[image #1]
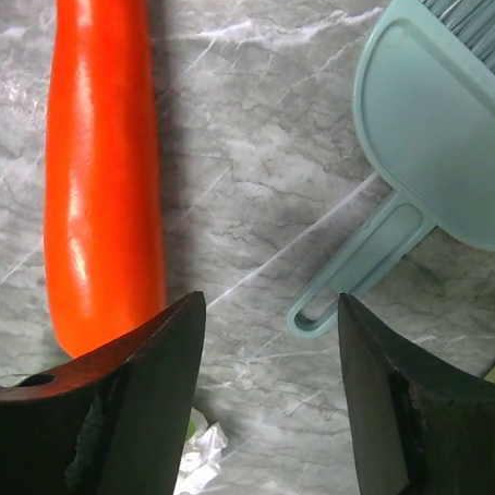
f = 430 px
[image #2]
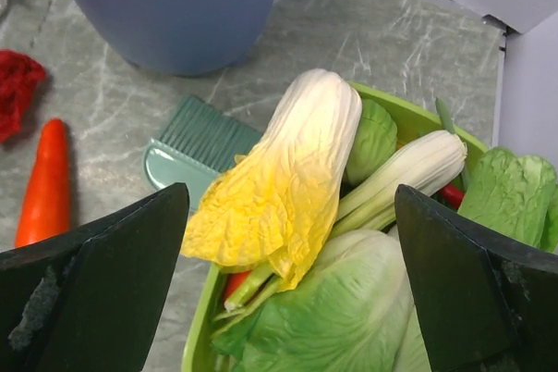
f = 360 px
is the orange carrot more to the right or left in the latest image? left
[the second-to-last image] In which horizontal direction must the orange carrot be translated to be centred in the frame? right
